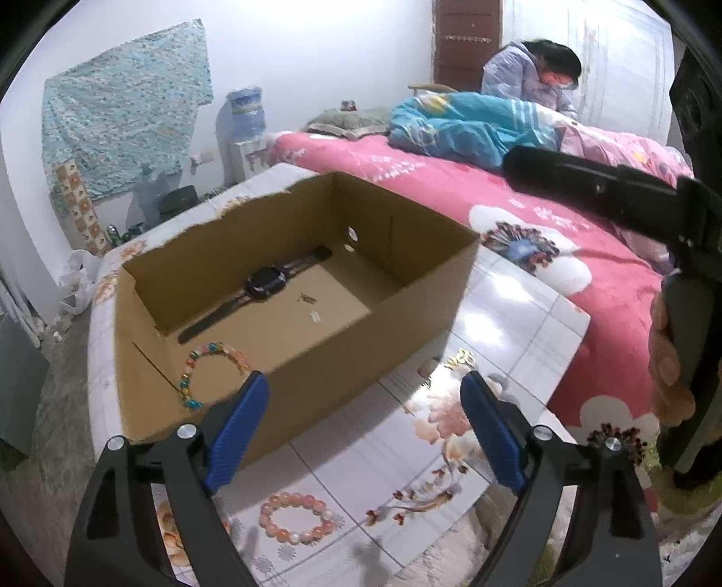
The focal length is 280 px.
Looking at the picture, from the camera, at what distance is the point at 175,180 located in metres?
1.489

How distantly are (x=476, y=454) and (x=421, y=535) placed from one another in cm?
8.4

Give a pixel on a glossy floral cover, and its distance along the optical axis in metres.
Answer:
(519, 325), 0.279 metres

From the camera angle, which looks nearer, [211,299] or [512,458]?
[512,458]

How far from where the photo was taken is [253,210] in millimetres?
293

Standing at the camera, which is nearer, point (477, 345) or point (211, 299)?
point (477, 345)

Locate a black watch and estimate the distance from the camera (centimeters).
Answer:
(266, 285), 32.2 centimeters

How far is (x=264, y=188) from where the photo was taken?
23.10 inches

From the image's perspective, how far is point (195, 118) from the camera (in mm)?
1321

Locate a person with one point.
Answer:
(537, 72)

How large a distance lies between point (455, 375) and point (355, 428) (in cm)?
10.8

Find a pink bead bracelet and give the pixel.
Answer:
(296, 517)

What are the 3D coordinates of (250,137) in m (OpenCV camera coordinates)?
(-0.759, -1.141, 1.543)

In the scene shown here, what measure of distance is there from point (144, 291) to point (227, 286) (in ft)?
0.360

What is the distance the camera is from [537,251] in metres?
0.339

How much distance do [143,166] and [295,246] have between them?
6.088 ft

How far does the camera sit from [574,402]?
1.013 ft

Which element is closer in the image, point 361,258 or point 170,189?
point 361,258

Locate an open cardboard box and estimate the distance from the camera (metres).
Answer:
(388, 312), 0.175 metres

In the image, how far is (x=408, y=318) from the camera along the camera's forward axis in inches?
7.98

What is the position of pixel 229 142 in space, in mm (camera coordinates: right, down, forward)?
(-960, -1171, 1596)

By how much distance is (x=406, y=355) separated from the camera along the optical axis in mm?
257

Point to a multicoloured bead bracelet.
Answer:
(208, 370)
